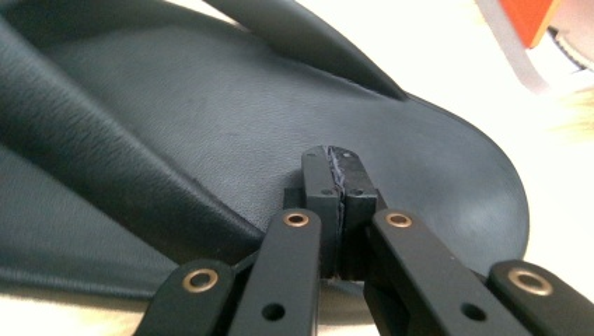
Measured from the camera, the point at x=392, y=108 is 152 mm away.
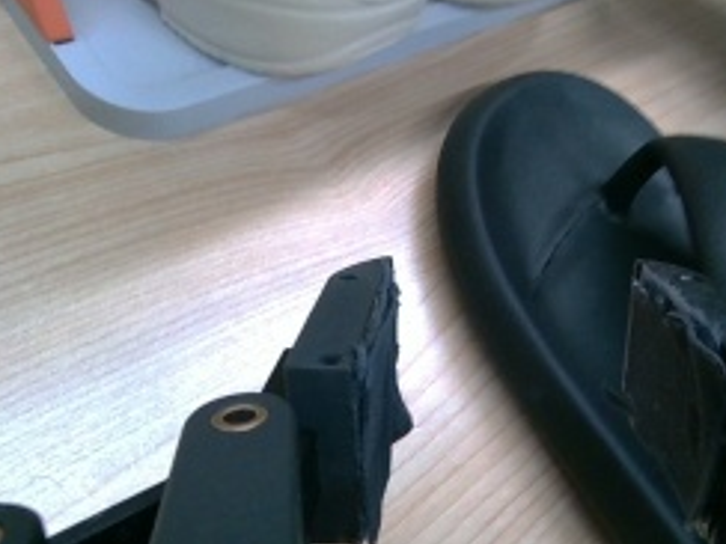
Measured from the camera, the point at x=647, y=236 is 206 mm away.
